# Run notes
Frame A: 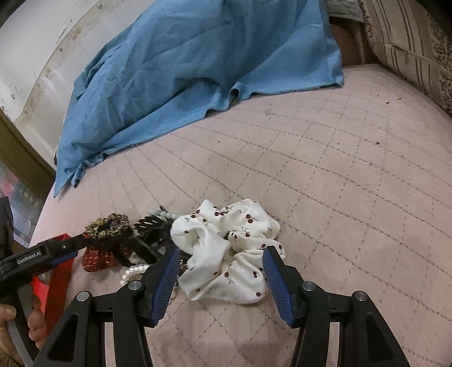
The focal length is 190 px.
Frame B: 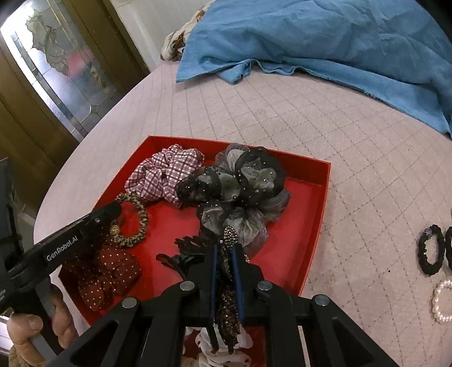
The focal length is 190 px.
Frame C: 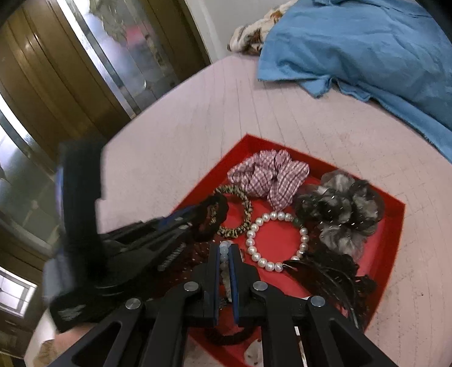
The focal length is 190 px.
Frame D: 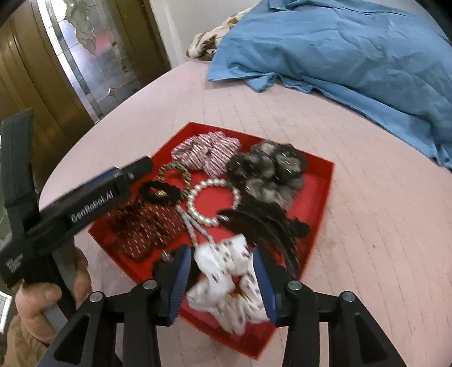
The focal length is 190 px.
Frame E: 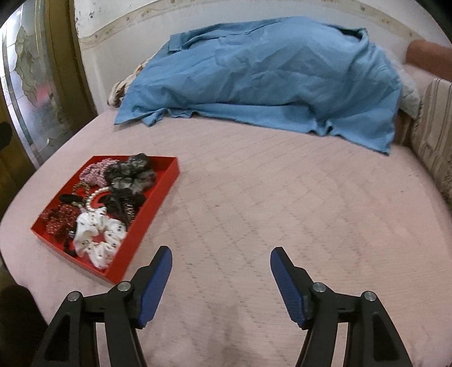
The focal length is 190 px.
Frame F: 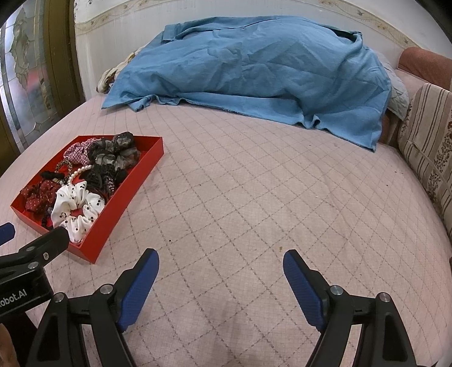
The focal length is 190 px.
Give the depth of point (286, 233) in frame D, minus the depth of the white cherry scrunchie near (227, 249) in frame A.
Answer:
33 millimetres
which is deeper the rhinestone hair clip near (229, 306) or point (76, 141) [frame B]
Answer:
Point (76, 141)
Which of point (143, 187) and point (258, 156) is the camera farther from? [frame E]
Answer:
Point (258, 156)
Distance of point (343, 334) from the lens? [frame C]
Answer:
41 millimetres
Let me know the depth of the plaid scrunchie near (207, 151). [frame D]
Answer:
246 millimetres
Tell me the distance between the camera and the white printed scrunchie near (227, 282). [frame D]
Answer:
127 millimetres
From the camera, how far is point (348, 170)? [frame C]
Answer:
221 millimetres
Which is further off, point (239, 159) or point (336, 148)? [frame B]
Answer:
Point (336, 148)
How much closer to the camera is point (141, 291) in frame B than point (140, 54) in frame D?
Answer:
645 millimetres
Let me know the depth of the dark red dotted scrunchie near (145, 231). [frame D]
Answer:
186 millimetres
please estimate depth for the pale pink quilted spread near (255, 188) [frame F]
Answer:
277 millimetres
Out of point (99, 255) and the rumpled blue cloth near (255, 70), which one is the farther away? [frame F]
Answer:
The rumpled blue cloth near (255, 70)
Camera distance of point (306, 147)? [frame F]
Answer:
385 millimetres
